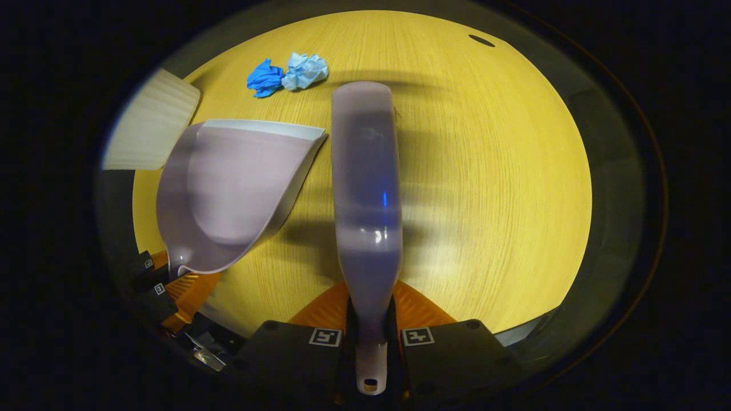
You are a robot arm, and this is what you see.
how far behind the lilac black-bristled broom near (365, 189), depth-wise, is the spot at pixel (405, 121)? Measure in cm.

4.0

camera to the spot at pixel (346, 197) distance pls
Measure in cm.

9.5

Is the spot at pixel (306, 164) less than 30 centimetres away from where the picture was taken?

yes

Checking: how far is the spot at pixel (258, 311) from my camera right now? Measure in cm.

16.1

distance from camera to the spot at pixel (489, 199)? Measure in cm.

13.0

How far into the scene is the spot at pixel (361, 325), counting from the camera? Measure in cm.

9.6

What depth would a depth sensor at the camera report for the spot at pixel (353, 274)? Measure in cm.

9.6

